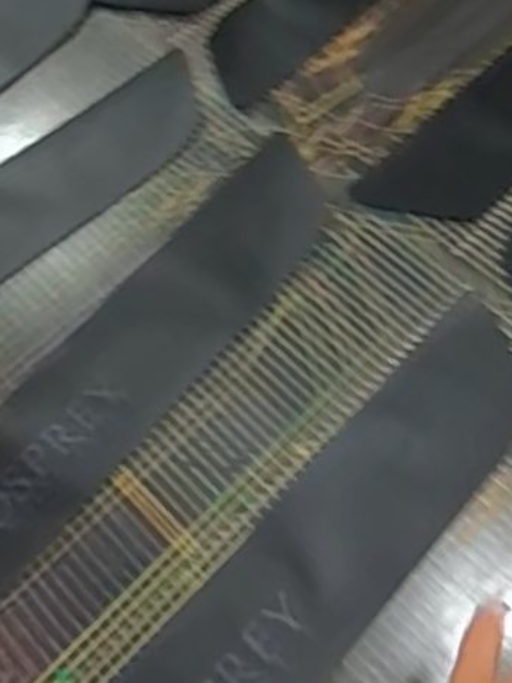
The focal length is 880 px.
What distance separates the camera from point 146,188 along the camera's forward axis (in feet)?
2.719

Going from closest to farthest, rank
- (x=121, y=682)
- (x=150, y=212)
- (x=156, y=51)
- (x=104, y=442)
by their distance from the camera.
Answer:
(x=121, y=682)
(x=104, y=442)
(x=150, y=212)
(x=156, y=51)

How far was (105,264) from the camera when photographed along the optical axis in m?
0.798

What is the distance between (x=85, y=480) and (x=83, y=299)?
16.3 cm

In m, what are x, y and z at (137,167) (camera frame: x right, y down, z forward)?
(-0.113, -0.167, 0.837)

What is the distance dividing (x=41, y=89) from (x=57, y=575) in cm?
48.6

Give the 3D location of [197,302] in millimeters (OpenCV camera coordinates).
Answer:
(-50, -34, 763)

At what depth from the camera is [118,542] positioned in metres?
0.691

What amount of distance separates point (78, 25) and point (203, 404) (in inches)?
18.55

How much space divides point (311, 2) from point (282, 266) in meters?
0.349

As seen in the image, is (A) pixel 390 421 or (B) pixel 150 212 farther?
(B) pixel 150 212

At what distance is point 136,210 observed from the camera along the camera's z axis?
32.21 inches

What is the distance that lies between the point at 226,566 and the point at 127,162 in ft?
1.286

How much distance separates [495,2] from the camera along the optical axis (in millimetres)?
909

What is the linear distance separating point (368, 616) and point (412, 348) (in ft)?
0.729

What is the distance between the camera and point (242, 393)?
2.394 feet

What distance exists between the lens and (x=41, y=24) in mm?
944

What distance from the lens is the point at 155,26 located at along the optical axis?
0.926 m

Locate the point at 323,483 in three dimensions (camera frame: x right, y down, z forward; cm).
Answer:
(5.2, 10.9, 68.5)

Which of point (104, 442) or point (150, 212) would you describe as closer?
point (104, 442)

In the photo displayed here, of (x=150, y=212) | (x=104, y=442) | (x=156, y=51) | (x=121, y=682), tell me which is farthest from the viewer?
(x=156, y=51)

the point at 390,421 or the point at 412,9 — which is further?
the point at 412,9

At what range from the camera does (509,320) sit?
2.449ft
